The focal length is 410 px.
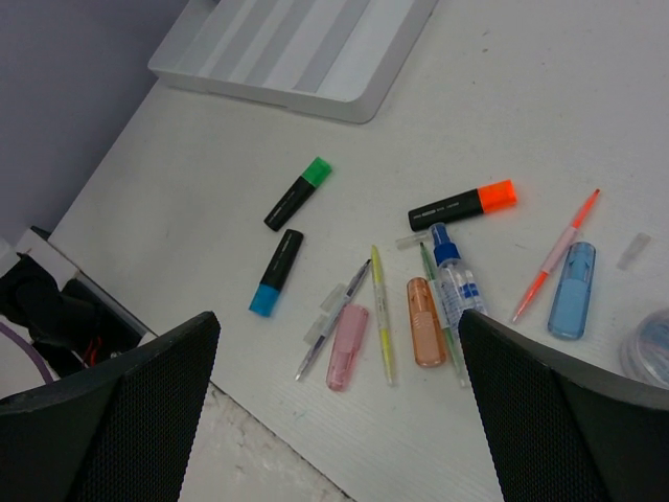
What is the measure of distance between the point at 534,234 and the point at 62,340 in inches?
21.96

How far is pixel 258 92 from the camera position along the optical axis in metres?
0.58

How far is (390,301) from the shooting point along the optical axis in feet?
1.36

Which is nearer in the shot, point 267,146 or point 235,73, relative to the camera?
point 267,146

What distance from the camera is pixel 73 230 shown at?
0.68 metres

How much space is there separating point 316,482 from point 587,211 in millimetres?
348

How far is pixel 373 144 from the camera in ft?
1.62

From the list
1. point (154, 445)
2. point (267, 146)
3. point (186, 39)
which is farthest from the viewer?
point (186, 39)

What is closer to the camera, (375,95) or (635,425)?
(635,425)

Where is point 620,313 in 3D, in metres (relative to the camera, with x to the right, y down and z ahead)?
(0.226, 0.046, 0.332)

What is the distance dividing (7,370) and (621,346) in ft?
2.55

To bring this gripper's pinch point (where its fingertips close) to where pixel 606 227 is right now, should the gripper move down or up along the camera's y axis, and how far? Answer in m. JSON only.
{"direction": "up", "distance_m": 0.044}

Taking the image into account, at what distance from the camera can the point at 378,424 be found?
0.38 m

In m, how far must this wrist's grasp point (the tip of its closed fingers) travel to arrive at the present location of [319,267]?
0.31

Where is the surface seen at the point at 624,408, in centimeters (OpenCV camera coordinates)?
(4.3, 2.3, 6.2)

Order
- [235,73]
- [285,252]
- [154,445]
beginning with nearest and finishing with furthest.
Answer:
1. [154,445]
2. [285,252]
3. [235,73]

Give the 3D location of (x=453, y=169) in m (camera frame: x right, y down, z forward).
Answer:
(0.118, -0.094, 0.440)

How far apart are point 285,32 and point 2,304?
521 mm

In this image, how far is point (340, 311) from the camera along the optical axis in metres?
0.42

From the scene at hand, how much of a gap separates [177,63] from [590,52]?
611 millimetres

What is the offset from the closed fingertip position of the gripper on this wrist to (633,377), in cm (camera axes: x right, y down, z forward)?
(21.4, 6.9, 14.7)

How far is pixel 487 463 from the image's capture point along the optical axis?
12.98 inches

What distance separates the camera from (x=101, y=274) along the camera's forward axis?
611 mm

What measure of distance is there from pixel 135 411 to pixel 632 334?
31.8cm

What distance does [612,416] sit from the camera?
6.4cm

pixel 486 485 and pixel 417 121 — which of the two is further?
pixel 417 121

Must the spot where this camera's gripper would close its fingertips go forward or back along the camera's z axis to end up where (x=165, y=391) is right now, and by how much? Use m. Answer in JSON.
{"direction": "back", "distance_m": 0.047}
